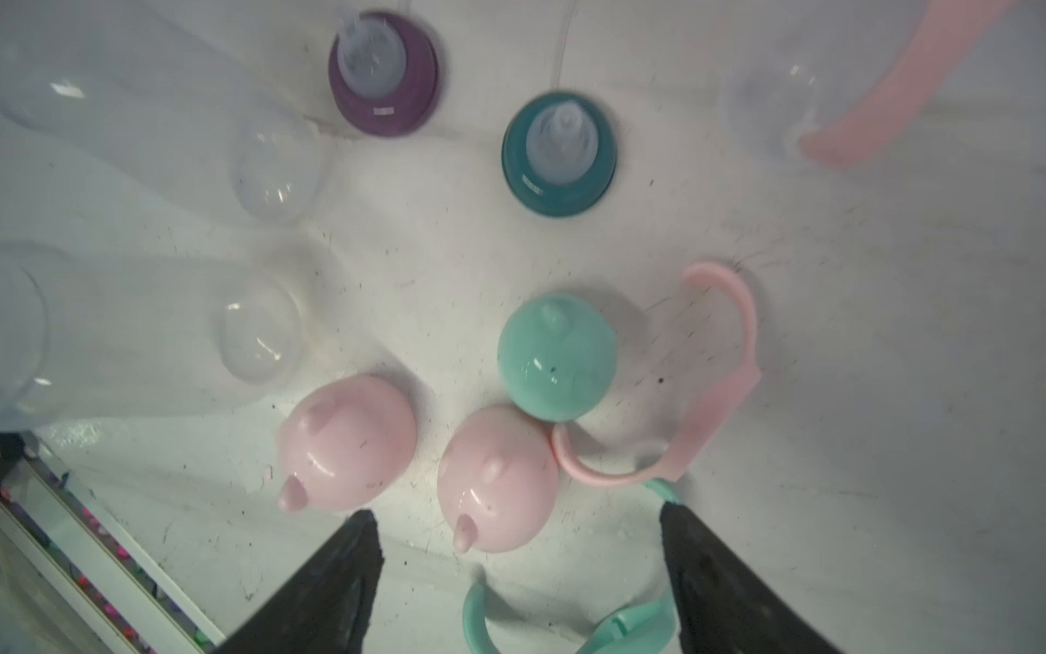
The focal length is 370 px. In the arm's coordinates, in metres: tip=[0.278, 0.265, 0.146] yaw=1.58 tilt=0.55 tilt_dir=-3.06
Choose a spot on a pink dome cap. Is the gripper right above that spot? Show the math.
Pink dome cap: pixel (498, 478)
Where the gripper would land: (526, 441)
Offset right in the image ≈ -0.013 m
Offset up in the image ≈ -0.014 m
Image right, in the arm's axes = (cos(yaw), sin(yaw)) = (cos(1.58), sin(1.58)) = (-0.009, 1.000)
Image up, in the arm's axes = (-sin(yaw), cos(yaw)) = (-1.000, -0.009)
Move = offset right × image right + offset up × image up = -0.013 × (-0.009, 1.000) + (-0.014) × (-1.000, -0.009) = (0.014, -0.013) m
Goal = tip + move = (0.278, 0.265) + (0.014, -0.013) = (0.292, 0.252) m
Length of the move = √(0.014² + (-0.013)²) = 0.019 m
Lined up (within 0.02 m)? 0.019 < 0.02, so yes
